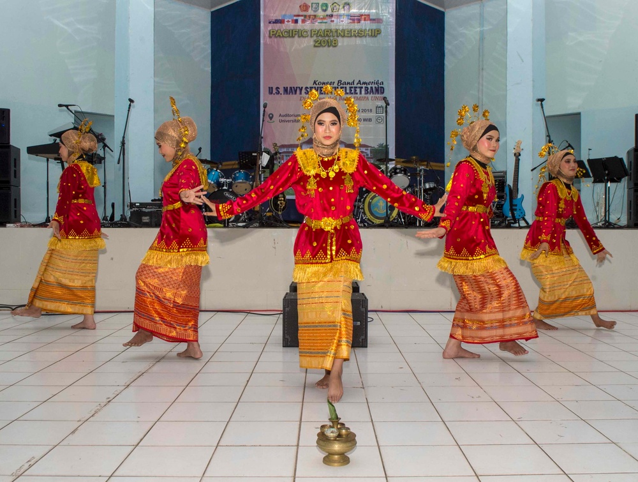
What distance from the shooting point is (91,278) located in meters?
4.92

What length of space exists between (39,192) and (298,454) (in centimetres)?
807

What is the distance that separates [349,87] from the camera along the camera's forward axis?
9.81 metres

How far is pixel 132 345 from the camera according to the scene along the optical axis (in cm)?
387

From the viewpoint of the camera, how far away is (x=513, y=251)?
591cm

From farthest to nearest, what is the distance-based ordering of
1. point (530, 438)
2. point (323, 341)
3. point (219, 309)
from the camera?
1. point (219, 309)
2. point (323, 341)
3. point (530, 438)

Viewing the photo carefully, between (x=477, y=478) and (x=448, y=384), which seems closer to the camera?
(x=477, y=478)

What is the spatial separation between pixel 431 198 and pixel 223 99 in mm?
4175

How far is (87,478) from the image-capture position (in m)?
1.93

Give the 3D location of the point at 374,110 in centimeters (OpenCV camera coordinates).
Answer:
(95, -224, 977)

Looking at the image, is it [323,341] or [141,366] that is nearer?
[323,341]

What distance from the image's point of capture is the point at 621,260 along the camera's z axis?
5.96 meters

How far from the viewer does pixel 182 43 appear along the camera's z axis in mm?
10156

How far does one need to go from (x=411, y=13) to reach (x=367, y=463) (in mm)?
9399

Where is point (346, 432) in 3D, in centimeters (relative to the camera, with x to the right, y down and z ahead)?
(10, 69, 205)

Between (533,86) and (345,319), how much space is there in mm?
8063

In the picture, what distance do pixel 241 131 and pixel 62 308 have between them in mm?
5982

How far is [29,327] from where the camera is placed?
5.00 m

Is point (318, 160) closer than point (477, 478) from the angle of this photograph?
No

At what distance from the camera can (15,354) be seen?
3.91 meters

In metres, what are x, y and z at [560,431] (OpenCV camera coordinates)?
(1.02, 0.80, 2.40)

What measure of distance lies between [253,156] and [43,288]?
4224 mm

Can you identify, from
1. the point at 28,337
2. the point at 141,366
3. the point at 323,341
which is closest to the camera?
the point at 323,341
